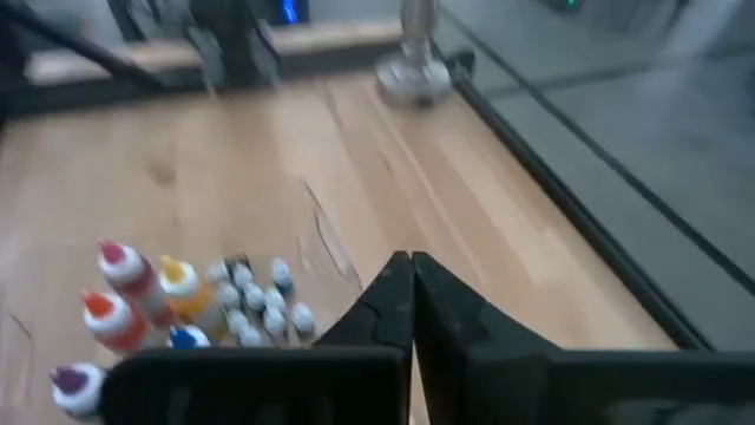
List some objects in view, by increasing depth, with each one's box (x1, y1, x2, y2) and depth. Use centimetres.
- white bottle with purple cap: [51, 364, 106, 421]; 24.6 cm
- white bottle with blue cap: [166, 326, 211, 349]; 25.9 cm
- white bottle with orange cap: [81, 290, 165, 354]; 28.1 cm
- white bottle with red cap: [98, 240, 176, 328]; 31.6 cm
- white bottle with yellow cap: [159, 256, 226, 342]; 31.8 cm

